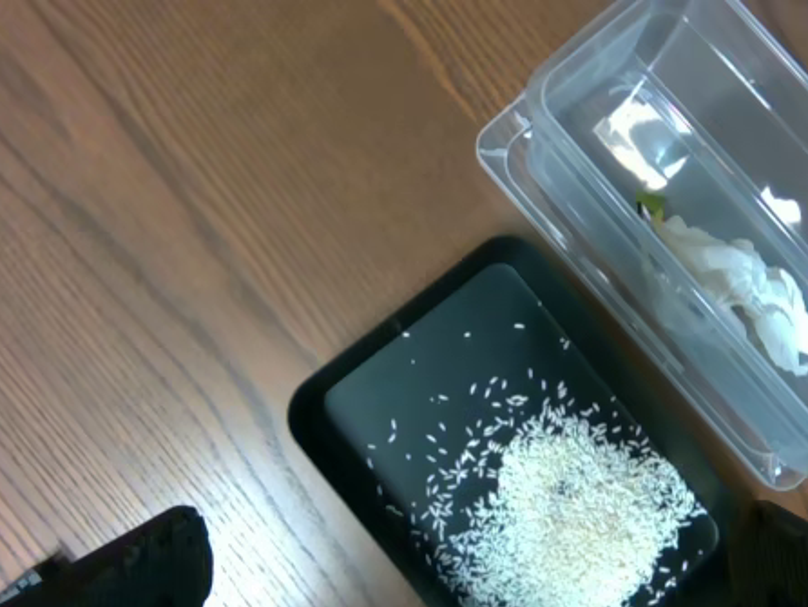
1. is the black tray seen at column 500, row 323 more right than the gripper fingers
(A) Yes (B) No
A
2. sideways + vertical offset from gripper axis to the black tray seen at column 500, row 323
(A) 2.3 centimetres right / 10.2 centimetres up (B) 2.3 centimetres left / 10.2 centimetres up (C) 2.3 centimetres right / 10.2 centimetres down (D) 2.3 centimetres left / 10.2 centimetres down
C
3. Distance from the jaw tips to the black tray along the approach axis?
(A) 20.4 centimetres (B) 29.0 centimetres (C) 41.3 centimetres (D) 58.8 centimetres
B
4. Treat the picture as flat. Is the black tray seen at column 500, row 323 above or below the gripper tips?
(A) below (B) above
B
